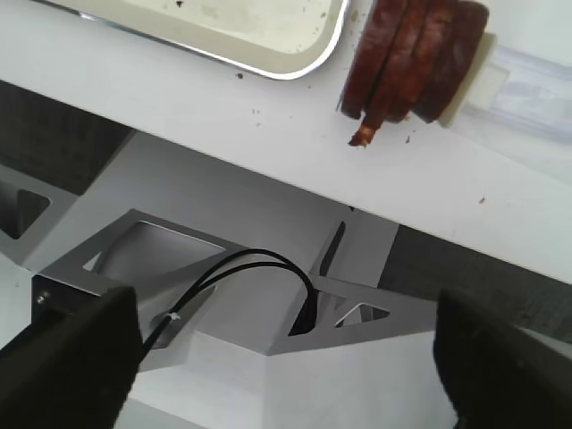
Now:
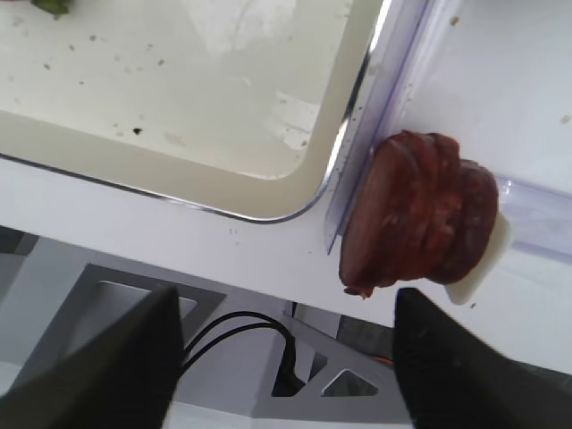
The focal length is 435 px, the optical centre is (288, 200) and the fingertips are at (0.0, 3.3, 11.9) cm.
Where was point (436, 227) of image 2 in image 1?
[426, 34]
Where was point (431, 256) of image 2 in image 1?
[422, 67]
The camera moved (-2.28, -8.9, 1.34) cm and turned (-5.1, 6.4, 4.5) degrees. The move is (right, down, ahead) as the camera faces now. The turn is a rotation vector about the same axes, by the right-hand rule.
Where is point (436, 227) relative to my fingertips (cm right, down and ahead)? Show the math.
Same point in image 1: (426, 34)
Lens distortion: small
Corrected for the turn = (426, 34) rotated by (5.1, -6.4, -4.5) degrees = (364, -15)
Disparity in y = -15 - 227 = -242 px
Pixels from centre = -15 - 200 = -215 px
Depth = (focal length * move down - pixels from centre * move ahead) / disparity = (435 * (-8.9) - (-215) * 1.34) / (-242) = (-3871.5 - (-288.1)) / (-242) = -3583.4 / (-242) = 14.8 cm
Right of the camera = (x - centre x) * depth / focal length = (436 - 288) * 14.8 / 435 = 5.0 cm
Down from the camera = (y - centre y) * depth / focal length = (227 - 200) * 14.8 / 435 = 0.9 cm
From the fingertips = (right, down, depth) - fingertips = (5.0, 0.9, 14.8) - (0.0, 3.3, 11.9) = (5.0, -2.4, 2.9) cm
Would the fingertips close on that exact spot? no
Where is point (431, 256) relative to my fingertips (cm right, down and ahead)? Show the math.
Same point in image 1: (422, 67)
Lens distortion: small
Corrected for the turn = (422, 67) rotated by (5.1, -6.4, -4.5) degrees = (362, 19)
Disparity in y = 19 - 256 = -237 px
Pixels from centre = 19 - 200 = -181 px
Depth = (focal length * move down - pixels from centre * move ahead) / disparity = (435 * (-8.9) - (-181) * 1.34) / (-237) = (-3871.5 - (-242.54)) / (-237) = -3628.96 / (-237) = 15.3 cm
Right of the camera = (x - centre x) * depth / focal length = (431 - 288) * 15.3 / 435 = 5.0 cm
Down from the camera = (y - centre y) * depth / focal length = (256 - 200) * 15.3 / 435 = 2.0 cm
From the fingertips = (right, down, depth) - fingertips = (5.0, 2.0, 15.3) - (0.0, 3.3, 11.9) = (5.0, -1.3, 3.4) cm
Would the fingertips close on that exact spot? no
